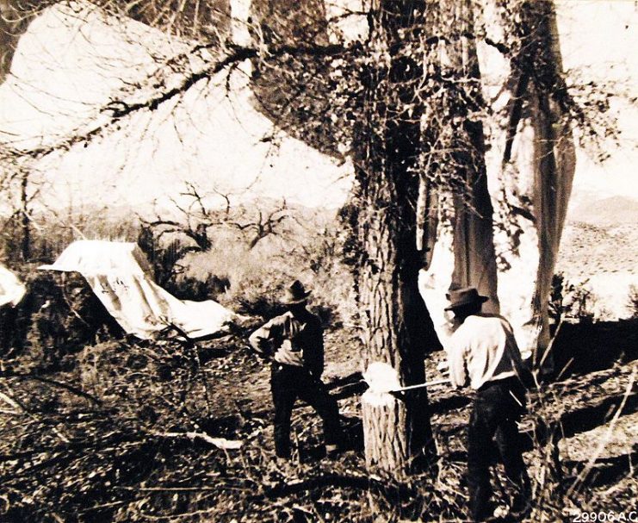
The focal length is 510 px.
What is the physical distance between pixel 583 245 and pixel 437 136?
24.8 feet

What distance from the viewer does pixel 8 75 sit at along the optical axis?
477cm

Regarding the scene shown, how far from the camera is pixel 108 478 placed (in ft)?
15.3

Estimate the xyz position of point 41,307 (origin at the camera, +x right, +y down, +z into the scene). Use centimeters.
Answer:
(-419, 69, 774)

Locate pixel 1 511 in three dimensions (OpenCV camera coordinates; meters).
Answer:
(-2.71, 2.13, 4.38)

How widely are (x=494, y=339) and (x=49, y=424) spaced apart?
479 cm

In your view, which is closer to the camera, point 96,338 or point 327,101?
point 327,101

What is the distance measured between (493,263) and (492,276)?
156mm

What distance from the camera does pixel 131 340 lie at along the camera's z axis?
7.97 meters

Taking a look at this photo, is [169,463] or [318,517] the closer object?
[318,517]

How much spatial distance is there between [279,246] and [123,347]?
3362 millimetres

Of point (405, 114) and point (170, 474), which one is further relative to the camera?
point (170, 474)

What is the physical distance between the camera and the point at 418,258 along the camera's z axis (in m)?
3.77

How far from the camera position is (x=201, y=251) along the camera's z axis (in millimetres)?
9703

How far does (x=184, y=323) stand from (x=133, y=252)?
1.53 meters

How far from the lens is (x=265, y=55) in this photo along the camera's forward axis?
3.82 m

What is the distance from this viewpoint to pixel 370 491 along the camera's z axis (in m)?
3.22

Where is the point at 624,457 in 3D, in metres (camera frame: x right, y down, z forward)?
(2.59, 1.65, 4.34)

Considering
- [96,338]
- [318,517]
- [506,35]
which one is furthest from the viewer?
[96,338]

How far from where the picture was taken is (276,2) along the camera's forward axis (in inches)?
157

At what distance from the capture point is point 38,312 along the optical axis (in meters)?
7.70

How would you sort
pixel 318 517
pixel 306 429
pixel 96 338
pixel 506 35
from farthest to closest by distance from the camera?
pixel 96 338
pixel 306 429
pixel 506 35
pixel 318 517

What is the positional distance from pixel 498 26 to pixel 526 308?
9.87 feet
